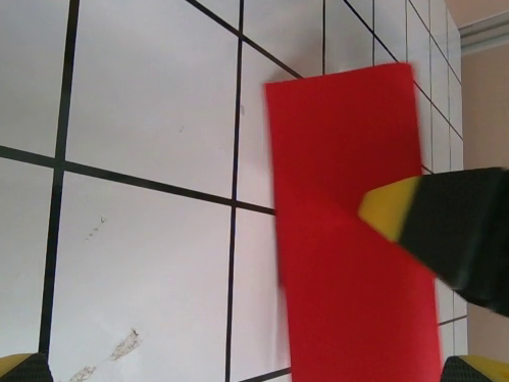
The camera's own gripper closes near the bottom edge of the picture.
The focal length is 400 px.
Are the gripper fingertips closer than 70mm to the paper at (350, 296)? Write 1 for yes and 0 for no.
0

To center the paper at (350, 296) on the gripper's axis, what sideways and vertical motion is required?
64mm to the right; 74mm down

